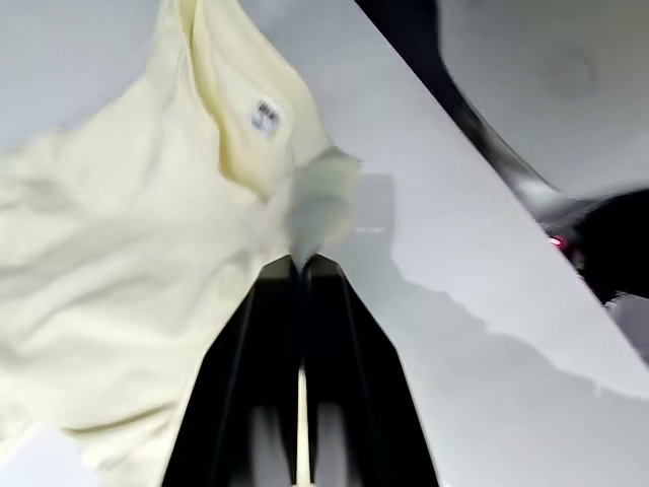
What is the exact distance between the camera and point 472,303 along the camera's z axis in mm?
176

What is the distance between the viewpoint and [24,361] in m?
0.200

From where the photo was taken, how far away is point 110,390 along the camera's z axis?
191mm

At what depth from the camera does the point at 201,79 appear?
0.175m

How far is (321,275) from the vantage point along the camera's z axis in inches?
3.12

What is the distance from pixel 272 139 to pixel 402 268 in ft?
0.346

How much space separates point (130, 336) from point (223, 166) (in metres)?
0.121

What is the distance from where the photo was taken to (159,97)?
21.2cm

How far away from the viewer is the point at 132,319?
195 millimetres

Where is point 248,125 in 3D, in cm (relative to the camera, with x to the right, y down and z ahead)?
(-4.0, -7.1, 16.5)

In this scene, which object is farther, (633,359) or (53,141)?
(53,141)

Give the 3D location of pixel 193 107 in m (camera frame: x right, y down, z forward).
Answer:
(-0.081, -0.094, 0.192)

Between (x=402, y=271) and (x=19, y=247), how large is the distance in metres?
0.271

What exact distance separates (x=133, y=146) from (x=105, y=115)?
0.036m

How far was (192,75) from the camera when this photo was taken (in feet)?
0.591

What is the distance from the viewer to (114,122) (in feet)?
0.734

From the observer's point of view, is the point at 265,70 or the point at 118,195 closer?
the point at 265,70

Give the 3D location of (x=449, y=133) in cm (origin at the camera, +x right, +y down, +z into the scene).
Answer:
(8.6, -8.4, 21.0)

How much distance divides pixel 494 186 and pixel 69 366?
0.296 metres

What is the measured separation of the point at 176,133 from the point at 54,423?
0.206m
